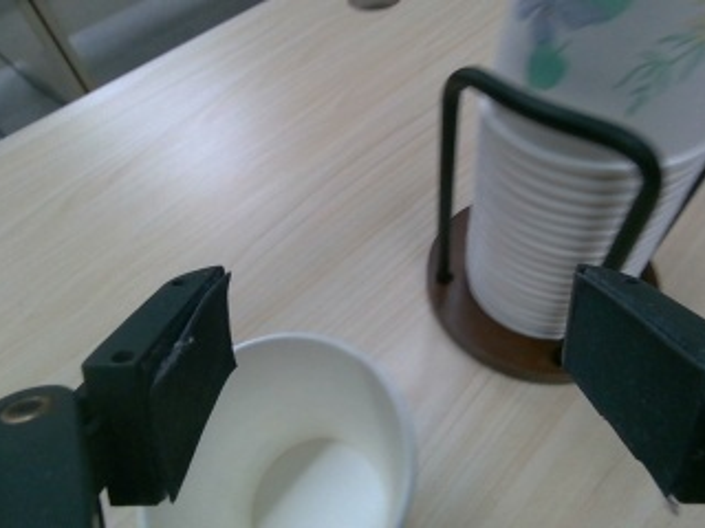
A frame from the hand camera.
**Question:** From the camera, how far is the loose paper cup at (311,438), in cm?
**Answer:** 20.4 centimeters

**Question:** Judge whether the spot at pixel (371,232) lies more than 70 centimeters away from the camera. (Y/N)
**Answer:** N

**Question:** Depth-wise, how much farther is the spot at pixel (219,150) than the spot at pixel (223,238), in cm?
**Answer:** 4.9 centimeters

